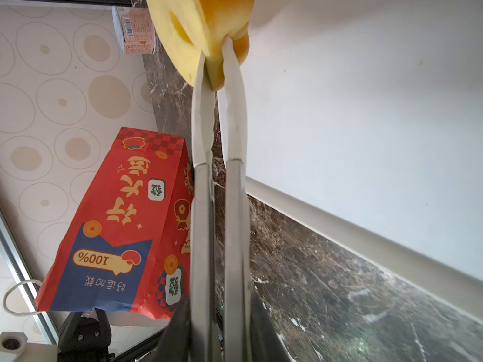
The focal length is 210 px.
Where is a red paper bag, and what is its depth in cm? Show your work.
Location: (120, 267)
Opposite edges: (111, 311), (124, 127)
Apparent size = sqrt((124 - 111)^2 + (311 - 127)^2) = 184 px
Actual size ≈ 24.6 cm
Distance = focal length * actual size / apparent size = 210 * 24.6 / 184 = 28.1 cm
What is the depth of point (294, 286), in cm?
23.3
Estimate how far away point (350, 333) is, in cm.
18.2
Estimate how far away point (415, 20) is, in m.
0.097
